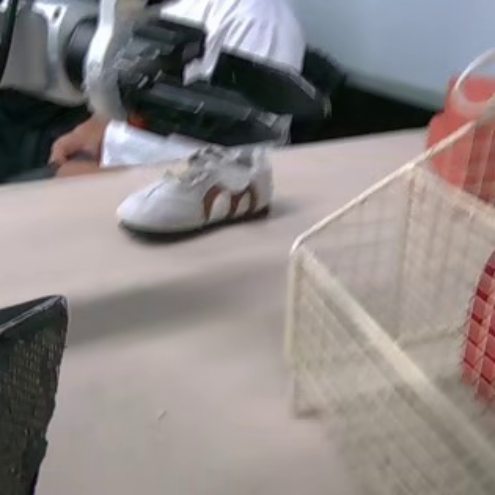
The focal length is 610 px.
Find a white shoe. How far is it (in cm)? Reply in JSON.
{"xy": [223, 184], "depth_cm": 56.7}
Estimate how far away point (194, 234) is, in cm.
57.0
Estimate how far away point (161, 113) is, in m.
0.330
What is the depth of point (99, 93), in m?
0.342
